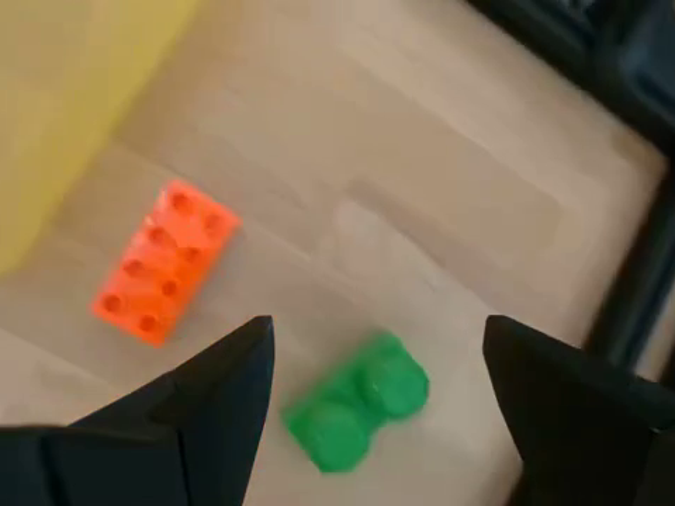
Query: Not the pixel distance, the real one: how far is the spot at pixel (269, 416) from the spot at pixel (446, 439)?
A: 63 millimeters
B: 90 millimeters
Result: B
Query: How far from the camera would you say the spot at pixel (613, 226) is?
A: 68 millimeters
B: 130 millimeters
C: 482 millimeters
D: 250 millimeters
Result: D
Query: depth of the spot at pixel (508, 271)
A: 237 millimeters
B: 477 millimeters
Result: A
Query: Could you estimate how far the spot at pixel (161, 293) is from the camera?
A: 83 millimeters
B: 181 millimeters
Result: B
